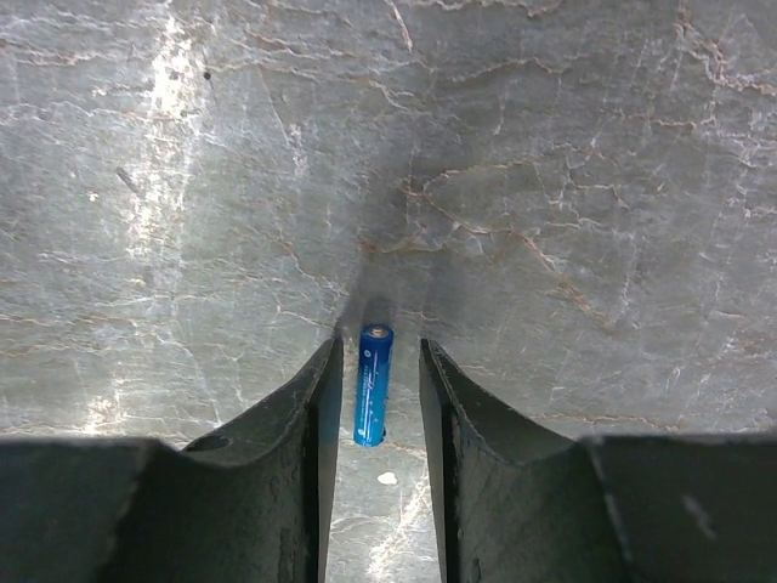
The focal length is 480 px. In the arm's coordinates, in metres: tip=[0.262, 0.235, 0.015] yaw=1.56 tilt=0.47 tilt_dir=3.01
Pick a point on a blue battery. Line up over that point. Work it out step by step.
Blue battery: at (376, 340)
Where the gripper would land: (379, 350)
Gap right in the picture ≈ -0.001 m
Gap up in the picture ≈ 0.004 m
Picture right, in the arm's axes = (cos(yaw), sin(yaw)) = (cos(1.56), sin(1.56)) = (0.011, 1.000)
Picture up, in the arm's axes = (-sin(yaw), cos(yaw)) = (-1.000, 0.011)
Move = gap right × picture right + gap up × picture up = -0.001 × (0.011, 1.000) + 0.004 × (-1.000, 0.011) = (-0.004, -0.001) m
Goal = tip + move = (0.262, 0.235) + (-0.004, -0.001) = (0.258, 0.234) m
Distance to move = √((-0.004)² + (-0.001)²) = 0.004 m
Lined up to begin with (within 0.02 m)? 0.004 < 0.02, so yes
